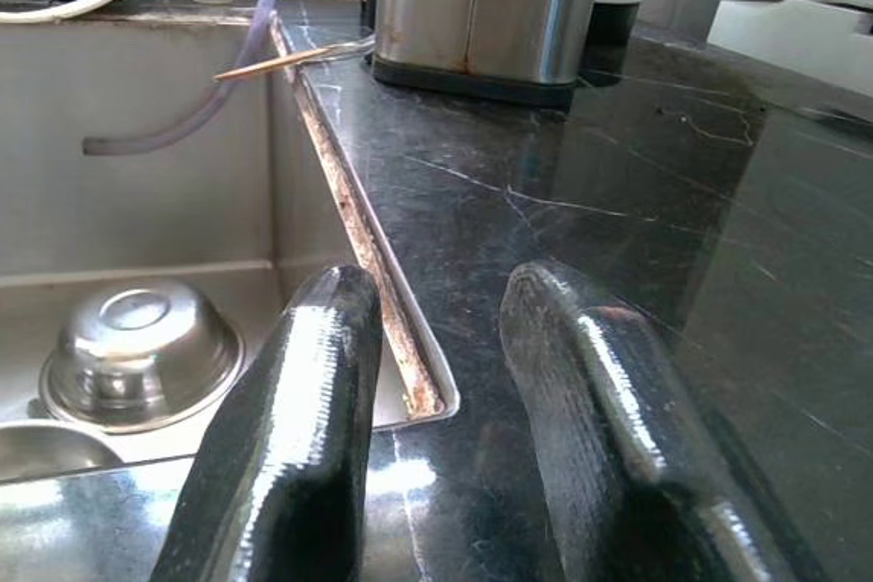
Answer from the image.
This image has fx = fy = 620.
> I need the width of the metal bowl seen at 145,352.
0.142m
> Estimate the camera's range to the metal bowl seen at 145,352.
0.436m
